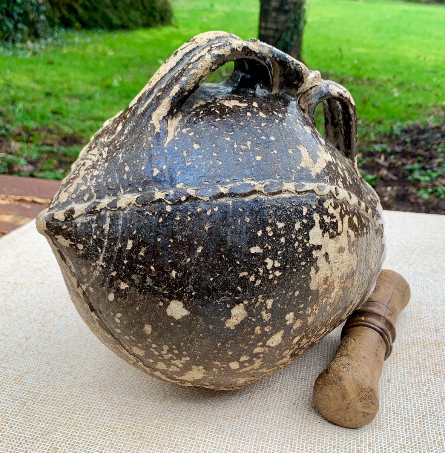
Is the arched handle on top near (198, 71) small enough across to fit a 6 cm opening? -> Yes.
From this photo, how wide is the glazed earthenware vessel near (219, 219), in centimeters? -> Approx. 25.8 cm.
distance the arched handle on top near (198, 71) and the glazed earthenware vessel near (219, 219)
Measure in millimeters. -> Approx. 116 mm.
